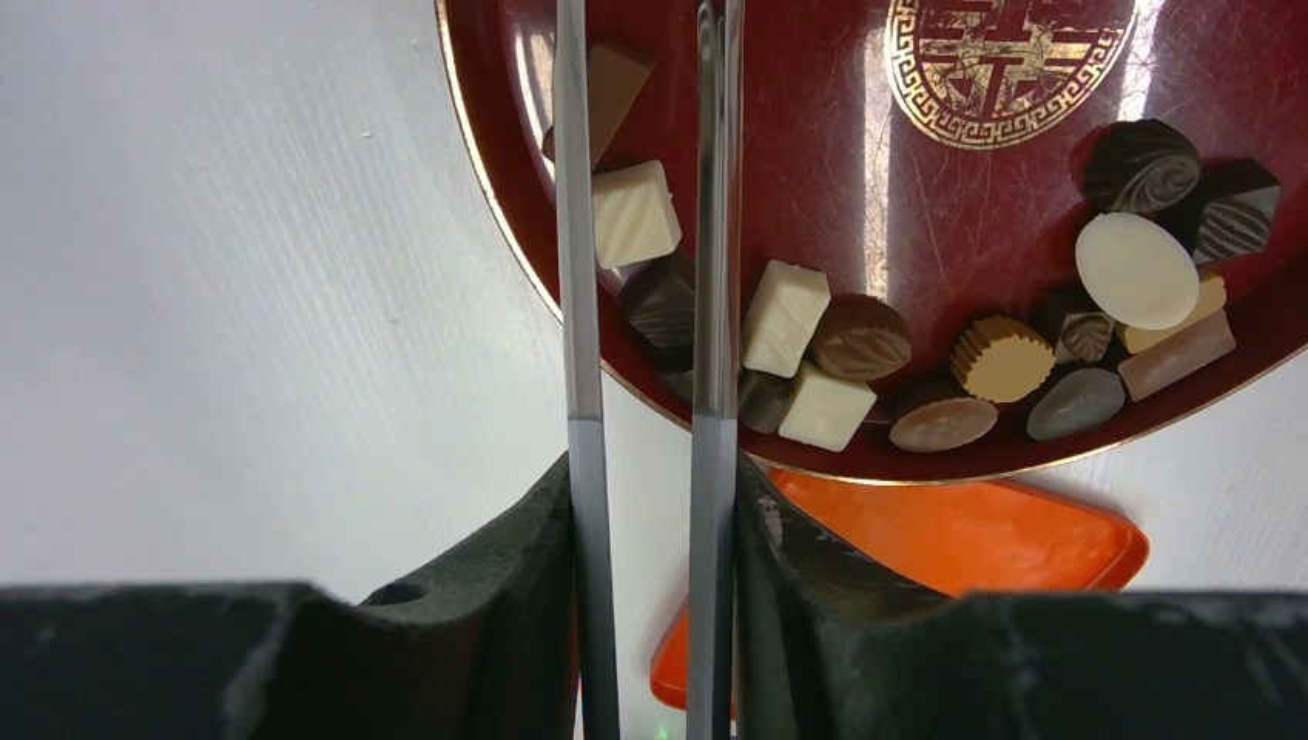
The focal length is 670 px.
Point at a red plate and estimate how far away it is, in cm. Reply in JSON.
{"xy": [929, 107], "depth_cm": 19.4}
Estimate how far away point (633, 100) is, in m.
0.17
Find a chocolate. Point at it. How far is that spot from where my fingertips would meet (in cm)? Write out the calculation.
Where the fingertips would meet: pixel (655, 455), depth ≈ 14.9 cm
Chocolate: pixel (1142, 170), depth ≈ 19.2 cm
Forward = object depth - fingertip depth = 19.2 - 14.9 = 4.3 cm
Right of the fingertips ≈ 14.1 cm
Down from the fingertips ≈ -7.7 cm
Straight-line distance = √(forward² + right² + down²) = √(4.3² + 14.1² + (-7.7)²) = 16.6 cm
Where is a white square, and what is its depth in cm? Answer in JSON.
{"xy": [833, 401], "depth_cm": 23.1}
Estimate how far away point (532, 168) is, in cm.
19.0
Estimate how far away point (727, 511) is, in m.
0.11
